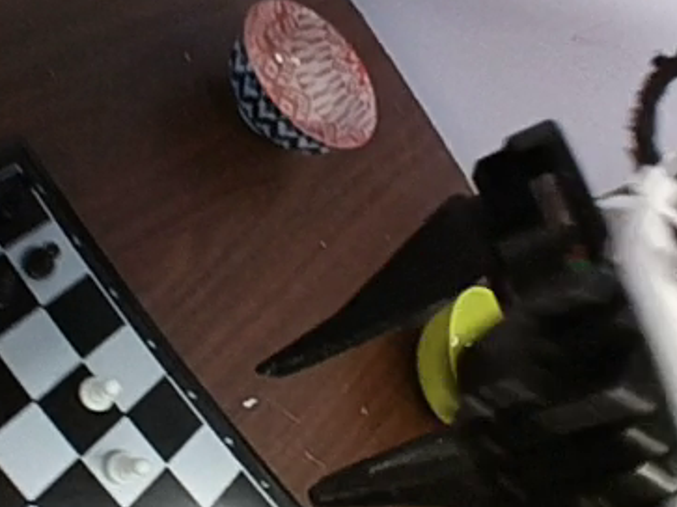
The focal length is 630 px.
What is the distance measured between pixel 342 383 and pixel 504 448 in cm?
34.3

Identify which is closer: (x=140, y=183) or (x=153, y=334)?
(x=153, y=334)

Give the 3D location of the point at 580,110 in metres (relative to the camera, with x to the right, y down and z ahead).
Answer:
(0.246, -0.142, 0.593)

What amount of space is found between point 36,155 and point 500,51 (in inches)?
18.61

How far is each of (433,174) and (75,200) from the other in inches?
13.88

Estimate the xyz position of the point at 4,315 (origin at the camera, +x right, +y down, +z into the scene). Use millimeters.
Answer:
(-147, 28, 250)

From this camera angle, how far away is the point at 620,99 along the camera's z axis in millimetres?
569

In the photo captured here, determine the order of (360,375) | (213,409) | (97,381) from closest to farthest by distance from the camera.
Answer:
1. (97,381)
2. (213,409)
3. (360,375)

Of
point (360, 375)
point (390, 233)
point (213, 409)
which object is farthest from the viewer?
point (390, 233)

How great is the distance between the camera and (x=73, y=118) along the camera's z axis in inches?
12.88

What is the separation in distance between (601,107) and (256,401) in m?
0.449

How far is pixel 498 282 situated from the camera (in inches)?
5.52

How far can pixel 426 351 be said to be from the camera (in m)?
0.442

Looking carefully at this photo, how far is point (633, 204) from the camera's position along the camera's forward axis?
10.4cm

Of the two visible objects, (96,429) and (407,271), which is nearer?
(407,271)

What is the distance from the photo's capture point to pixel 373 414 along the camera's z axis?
0.418 m

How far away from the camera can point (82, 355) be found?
0.272m

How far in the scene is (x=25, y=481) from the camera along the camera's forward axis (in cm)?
23.1

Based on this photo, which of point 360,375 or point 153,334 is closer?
point 153,334

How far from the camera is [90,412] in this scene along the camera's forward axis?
10.41 inches

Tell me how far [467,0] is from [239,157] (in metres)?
0.337

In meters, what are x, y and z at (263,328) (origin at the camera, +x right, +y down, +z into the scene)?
(-0.045, 0.046, 0.377)

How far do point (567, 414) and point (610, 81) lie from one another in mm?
585
